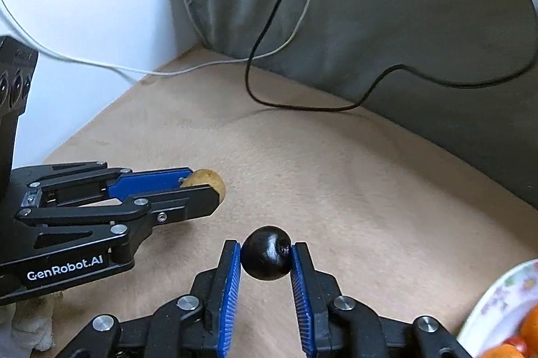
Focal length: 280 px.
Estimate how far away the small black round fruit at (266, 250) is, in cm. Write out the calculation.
Physical span ≈ 2.3 cm
Edges: (266, 226), (266, 280)
Apparent span = 280 − 226 = 54 px
Depth = focal length × physical span ÷ apparent span = 280 × 2.3 ÷ 54 = 11.9 cm
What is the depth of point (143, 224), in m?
0.121
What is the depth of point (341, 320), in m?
0.071
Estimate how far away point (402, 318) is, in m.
0.141
